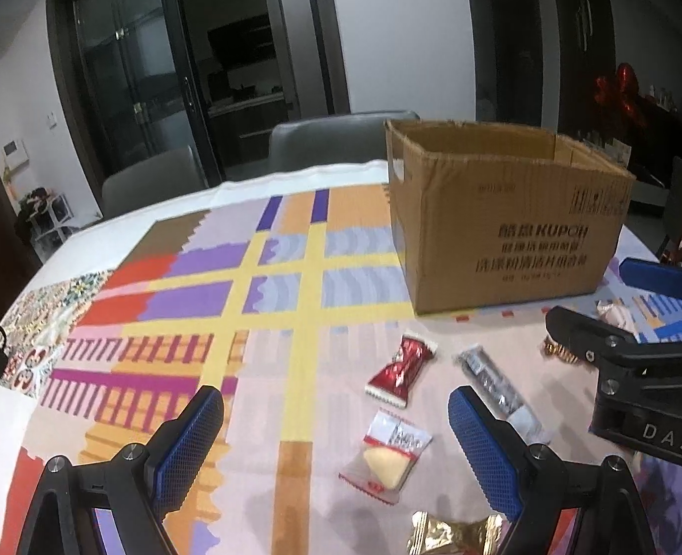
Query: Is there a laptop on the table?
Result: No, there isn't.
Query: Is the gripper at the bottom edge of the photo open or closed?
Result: The gripper is open, with its two fingers spread apart.
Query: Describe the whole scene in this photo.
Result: A table covered with a colourful patterned cloth holds a brown cardboard box and several small wrapped items in red, silver, gold and clear packaging. Black gripper fingers with blue pads reach in from the bottom, and part of another black gripper is visible at the right. Behind the table are dark chairs, pale walls and dark-framed glass doors.
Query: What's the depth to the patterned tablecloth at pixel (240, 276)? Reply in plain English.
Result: 0.371 metres.
